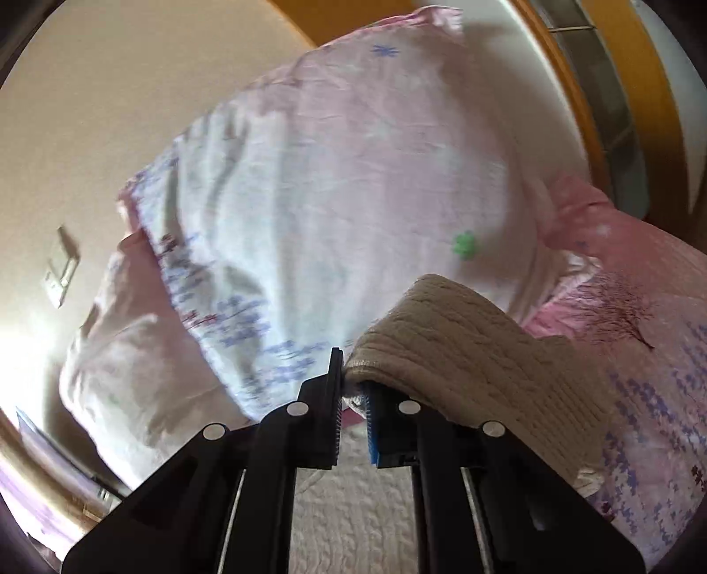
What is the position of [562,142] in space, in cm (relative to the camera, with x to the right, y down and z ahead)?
(28.0, -19.3, 23.9)

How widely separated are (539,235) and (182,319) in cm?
34.9

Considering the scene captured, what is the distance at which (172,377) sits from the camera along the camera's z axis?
255mm

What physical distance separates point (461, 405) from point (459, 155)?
0.16 m

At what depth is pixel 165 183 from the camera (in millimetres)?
224

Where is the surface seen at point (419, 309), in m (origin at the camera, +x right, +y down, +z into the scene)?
(0.031, 0.010, 0.121)

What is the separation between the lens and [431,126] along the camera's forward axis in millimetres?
163

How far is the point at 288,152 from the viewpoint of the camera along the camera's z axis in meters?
0.19

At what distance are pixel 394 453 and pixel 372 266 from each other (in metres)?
0.14

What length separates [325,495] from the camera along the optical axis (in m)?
0.20

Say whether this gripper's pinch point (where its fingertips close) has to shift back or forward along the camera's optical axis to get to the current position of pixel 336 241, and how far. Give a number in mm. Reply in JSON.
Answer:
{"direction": "forward", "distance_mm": 61}

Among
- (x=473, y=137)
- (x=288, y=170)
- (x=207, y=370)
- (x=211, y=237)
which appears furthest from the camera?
(x=207, y=370)

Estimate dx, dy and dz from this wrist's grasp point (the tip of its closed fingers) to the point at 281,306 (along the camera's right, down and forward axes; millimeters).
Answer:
(-58, -22, 86)

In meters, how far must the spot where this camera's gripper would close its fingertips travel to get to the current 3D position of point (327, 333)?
0.08

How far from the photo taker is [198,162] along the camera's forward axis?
0.21m

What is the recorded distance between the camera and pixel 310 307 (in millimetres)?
207

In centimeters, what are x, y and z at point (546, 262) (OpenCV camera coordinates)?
(16.4, -2.1, 18.6)

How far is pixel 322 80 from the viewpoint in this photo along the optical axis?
17.3 cm

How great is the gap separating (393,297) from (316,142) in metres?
0.13

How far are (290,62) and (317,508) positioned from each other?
0.41m

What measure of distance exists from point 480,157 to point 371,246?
10.4cm

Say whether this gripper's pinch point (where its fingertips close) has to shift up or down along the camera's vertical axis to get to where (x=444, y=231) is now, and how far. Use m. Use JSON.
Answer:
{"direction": "up", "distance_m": 0.075}

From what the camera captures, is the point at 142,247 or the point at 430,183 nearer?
the point at 430,183

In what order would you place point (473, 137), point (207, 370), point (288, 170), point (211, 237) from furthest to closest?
point (207, 370)
point (211, 237)
point (288, 170)
point (473, 137)

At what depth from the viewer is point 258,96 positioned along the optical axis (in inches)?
7.31

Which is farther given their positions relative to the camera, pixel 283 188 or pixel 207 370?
pixel 207 370

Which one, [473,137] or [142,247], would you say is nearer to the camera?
[473,137]
